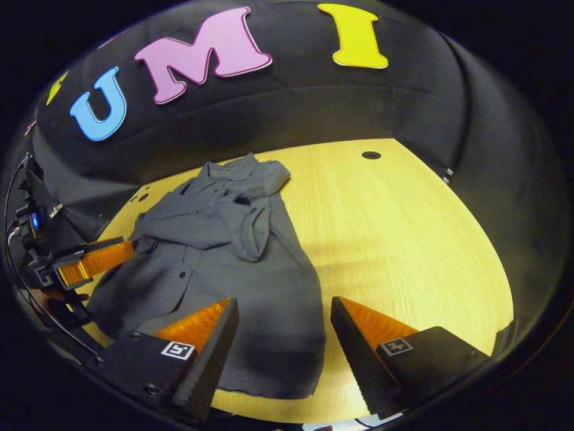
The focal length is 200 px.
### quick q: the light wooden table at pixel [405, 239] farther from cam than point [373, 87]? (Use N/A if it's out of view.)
No

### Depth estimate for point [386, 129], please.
534mm

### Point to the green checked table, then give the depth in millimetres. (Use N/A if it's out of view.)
N/A

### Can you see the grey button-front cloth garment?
Yes

